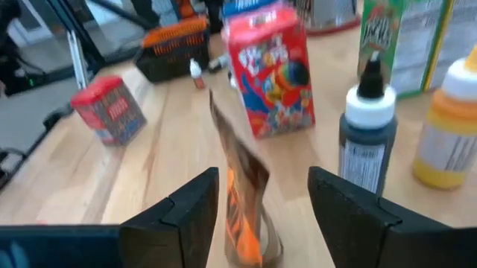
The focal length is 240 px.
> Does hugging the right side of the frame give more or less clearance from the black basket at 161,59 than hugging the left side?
more
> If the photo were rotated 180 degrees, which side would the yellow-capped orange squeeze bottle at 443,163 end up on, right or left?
left
